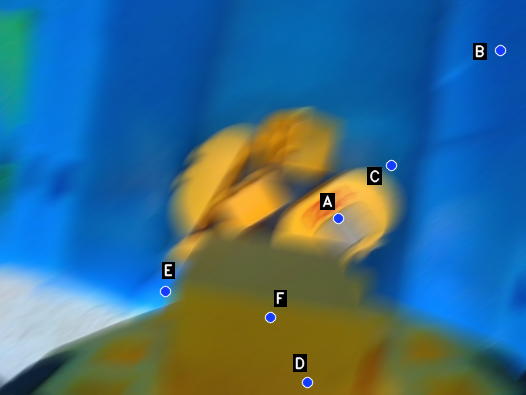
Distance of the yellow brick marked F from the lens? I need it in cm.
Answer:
About 6.1 cm
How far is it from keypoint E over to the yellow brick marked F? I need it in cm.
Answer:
About 11.1 cm
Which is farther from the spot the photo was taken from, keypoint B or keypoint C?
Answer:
Keypoint C
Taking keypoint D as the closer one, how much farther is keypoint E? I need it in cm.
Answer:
About 9.4 cm
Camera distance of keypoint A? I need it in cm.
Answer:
About 16.4 cm
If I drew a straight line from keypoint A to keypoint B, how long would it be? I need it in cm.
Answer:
About 9.5 cm
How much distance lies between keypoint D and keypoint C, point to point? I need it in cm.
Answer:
About 15.5 cm
